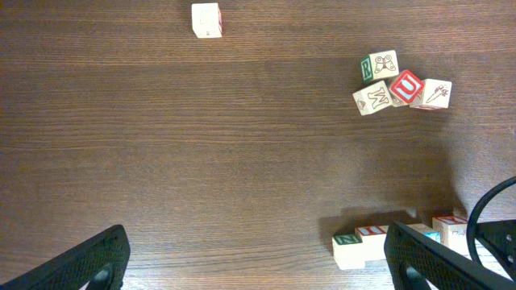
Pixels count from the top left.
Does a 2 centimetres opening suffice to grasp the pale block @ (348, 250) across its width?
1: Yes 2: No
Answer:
2
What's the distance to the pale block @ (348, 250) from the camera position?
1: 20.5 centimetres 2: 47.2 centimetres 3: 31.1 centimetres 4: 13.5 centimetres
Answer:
3
